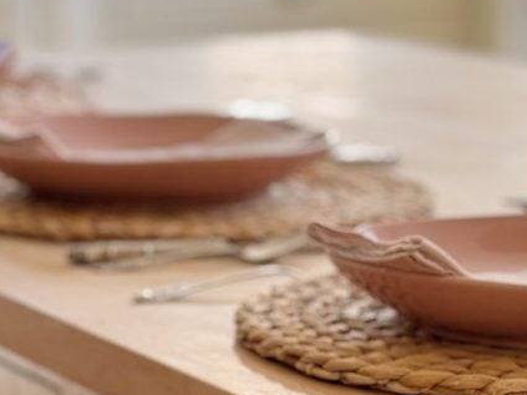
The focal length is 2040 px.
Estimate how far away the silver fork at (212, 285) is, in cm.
125.8
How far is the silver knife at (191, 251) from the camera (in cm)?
133.2
